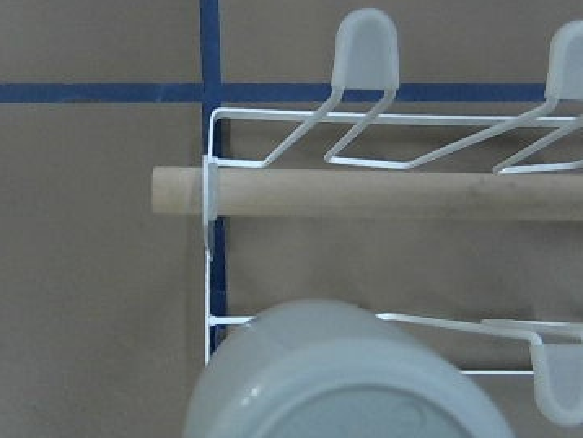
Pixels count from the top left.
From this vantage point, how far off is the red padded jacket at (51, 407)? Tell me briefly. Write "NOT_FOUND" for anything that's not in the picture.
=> NOT_FOUND
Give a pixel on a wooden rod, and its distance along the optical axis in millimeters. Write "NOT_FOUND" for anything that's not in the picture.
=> (481, 191), 213 millimeters
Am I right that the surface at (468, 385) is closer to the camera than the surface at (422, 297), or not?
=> Yep.
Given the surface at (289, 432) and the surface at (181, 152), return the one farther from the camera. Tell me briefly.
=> Looks like the surface at (181, 152).
